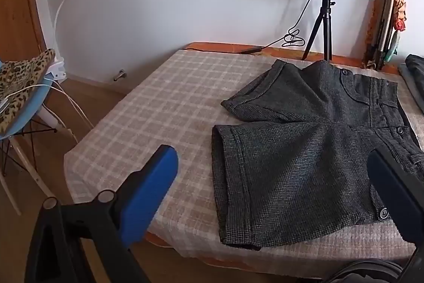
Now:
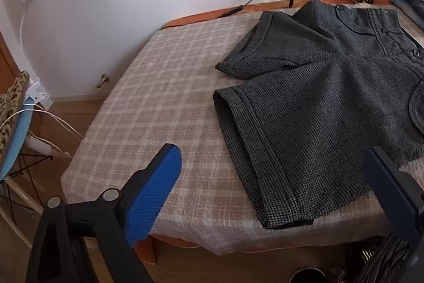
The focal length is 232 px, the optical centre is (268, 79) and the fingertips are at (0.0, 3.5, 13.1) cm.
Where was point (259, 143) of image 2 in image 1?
[238, 178]
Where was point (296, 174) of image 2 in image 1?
[258, 210]
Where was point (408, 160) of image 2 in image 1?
[354, 223]
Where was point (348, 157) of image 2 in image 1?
[305, 208]
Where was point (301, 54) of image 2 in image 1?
[296, 112]
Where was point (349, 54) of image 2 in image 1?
[337, 120]
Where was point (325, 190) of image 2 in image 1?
[278, 228]
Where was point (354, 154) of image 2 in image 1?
[311, 207]
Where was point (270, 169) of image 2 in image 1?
[240, 200]
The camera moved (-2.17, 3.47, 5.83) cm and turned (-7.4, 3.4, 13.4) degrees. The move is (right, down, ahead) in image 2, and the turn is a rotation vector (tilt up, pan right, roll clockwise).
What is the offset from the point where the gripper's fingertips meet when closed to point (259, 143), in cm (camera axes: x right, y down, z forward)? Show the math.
Match in image 1: (238, 178)
Lens distortion: small
With the camera's turn undone = (238, 178) rotated by (7.4, -3.4, -13.4) degrees = (245, 151)
Parallax in x = 245 - 259 = -14 px
Pixels from centre = 245 - 268 = -23 px
Depth = (focal length * move right - pixels from centre * move ahead) / parallax = (232 * (-2.17) - (-23) * 5.83) / (-14) = (-503.44 - (-134.09)) / (-14) = -369.35 / (-14) = 26.4 cm
Right of the camera ~ -1.0 cm
Down from the camera ~ 7.5 cm
From the fingertips = (right, down, depth) - fingertips = (-1.0, 7.5, 26.4) - (0.0, 3.5, 13.1) = (-1.0, 4.0, 13.3) cm
Would the fingertips close on that exact spot? no
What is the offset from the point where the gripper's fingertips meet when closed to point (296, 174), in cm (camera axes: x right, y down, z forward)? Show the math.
Match in image 1: (258, 210)
Lens distortion: large, but it has little effect on this depth
With the camera's turn undone = (258, 210) rotated by (7.4, -3.4, -13.4) degrees = (271, 174)
Parallax in x = 271 - 296 = -25 px
Pixels from centre = 271 - 268 = 3 px
Depth = (focal length * move right - pixels from centre * move ahead) / parallax = (232 * (-2.17) - 3 * 5.83) / (-25) = (-503.44 - 17.49) / (-25) = -520.93 / (-25) = 20.8 cm
Right of the camera ~ 2.7 cm
Down from the camera ~ 9.1 cm
From the fingertips = (right, down, depth) - fingertips = (2.7, 9.1, 20.8) - (0.0, 3.5, 13.1) = (2.7, 5.6, 7.7) cm
Would the fingertips close on that exact spot? no
